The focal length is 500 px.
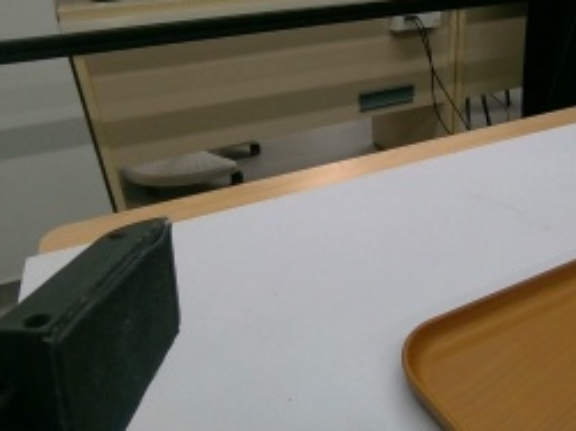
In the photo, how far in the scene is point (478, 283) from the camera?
0.307 m

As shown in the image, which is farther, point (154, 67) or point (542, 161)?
point (154, 67)

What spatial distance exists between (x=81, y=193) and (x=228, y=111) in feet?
1.472

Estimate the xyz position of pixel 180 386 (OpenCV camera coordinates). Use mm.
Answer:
(-54, 87, 262)

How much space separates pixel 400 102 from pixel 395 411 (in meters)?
1.490

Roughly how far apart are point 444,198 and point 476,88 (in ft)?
4.646

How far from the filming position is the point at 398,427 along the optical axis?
0.221 meters

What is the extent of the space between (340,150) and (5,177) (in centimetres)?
132.7

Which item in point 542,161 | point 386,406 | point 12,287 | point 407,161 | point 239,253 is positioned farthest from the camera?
point 12,287

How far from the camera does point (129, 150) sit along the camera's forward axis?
140.2 centimetres

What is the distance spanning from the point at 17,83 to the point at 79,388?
134.3 cm

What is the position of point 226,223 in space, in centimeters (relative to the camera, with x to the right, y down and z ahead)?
(-5.0, 0.6, 41.9)

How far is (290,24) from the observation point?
3.549 ft

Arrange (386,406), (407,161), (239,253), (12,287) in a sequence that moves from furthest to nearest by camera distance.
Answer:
(12,287)
(407,161)
(239,253)
(386,406)

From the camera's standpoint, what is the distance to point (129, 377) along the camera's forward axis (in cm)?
7.9

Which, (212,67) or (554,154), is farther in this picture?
(212,67)

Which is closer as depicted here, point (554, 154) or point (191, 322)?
point (191, 322)

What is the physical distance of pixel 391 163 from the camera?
21.58 inches

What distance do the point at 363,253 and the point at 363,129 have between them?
213.4 centimetres

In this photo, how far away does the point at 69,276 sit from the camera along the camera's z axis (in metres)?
0.075

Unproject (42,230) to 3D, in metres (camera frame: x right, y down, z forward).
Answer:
(-0.639, 0.039, 1.371)

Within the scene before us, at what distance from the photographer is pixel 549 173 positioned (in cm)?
44.1

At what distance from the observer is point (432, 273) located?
12.65 inches
